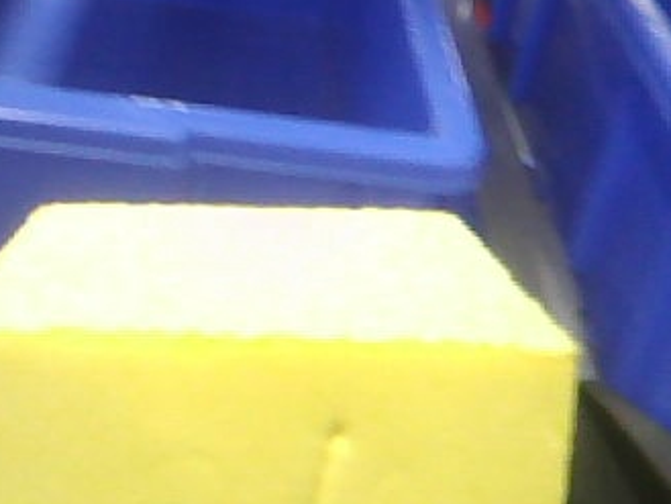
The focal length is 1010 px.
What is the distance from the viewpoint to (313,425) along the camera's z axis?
0.077 m

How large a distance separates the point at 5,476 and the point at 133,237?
29mm

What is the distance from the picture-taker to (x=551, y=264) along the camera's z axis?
25.07 inches

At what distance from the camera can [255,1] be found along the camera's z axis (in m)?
0.803

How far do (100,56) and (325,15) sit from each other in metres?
0.194

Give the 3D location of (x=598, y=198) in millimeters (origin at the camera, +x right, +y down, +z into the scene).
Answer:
(142, -29, 564)

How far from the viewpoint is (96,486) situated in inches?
2.86

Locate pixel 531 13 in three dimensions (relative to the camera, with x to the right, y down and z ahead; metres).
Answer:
(0.138, -0.169, 0.721)

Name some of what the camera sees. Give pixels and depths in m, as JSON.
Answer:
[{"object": "empty blue bin", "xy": [64, 27], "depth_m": 0.699}, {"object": "yellow foam block", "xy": [247, 478], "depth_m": 0.075}]

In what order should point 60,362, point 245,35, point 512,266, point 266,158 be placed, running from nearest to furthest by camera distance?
1. point 60,362
2. point 266,158
3. point 512,266
4. point 245,35

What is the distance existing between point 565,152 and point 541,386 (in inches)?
22.84

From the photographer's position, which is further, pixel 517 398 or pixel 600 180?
pixel 600 180

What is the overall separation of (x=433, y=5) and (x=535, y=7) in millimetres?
187

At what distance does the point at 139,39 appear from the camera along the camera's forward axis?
2.279ft

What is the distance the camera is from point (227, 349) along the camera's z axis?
75 mm

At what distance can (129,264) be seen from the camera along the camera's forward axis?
87mm

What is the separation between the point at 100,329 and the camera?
7.2 cm

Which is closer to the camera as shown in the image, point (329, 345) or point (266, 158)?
point (329, 345)
